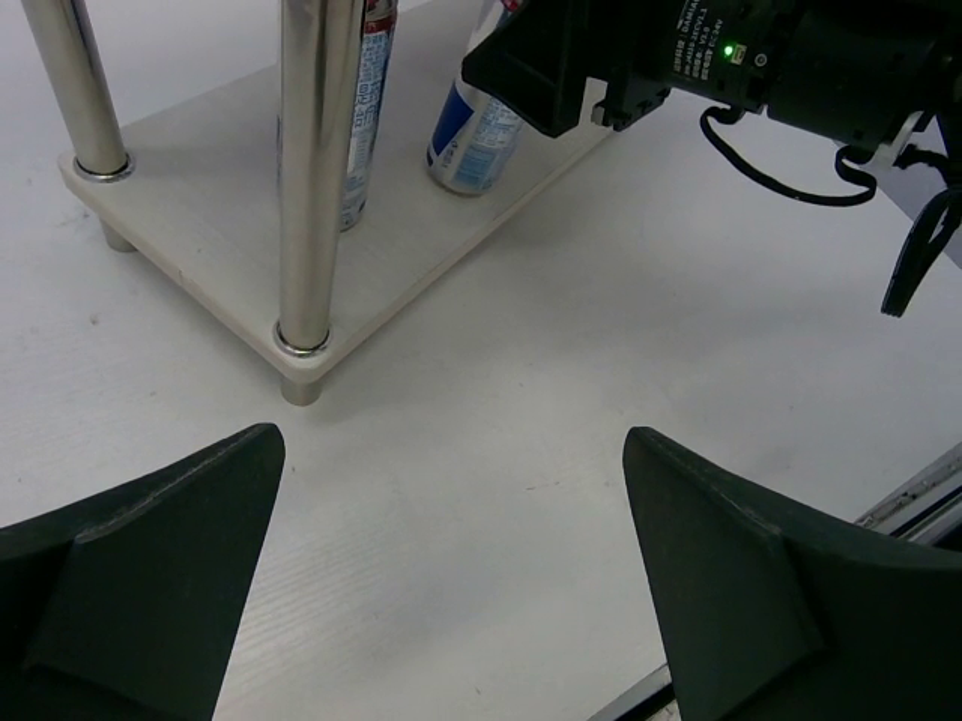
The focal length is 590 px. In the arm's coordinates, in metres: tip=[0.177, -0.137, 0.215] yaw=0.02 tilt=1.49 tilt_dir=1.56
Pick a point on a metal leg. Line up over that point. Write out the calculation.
Metal leg: pixel (62, 29)
Spot straight below the gripper: (362, 608)
Gap right in the image ~ -0.165 m
Gap up in the image ~ 0.183 m
Image right, in the arm's axes = (cos(yaw), sin(yaw)) = (cos(0.02), sin(0.02)) = (1.000, 0.020)
Image up, in the arm's axes = (-sin(yaw), cos(yaw)) = (-0.020, 1.000)
Move = gap right * image right + gap up * image up = -0.165 * (1.000, 0.020) + 0.183 * (-0.020, 1.000) = (-0.169, 0.180) m
Target = tip + move = (0.177, -0.137) + (-0.169, 0.180) = (0.008, 0.043) m
Distance to move = sqrt((-0.169)**2 + 0.180**2) = 0.247 m
Lined up to begin with (within 0.02 m)? 0.247 >= 0.02, so no
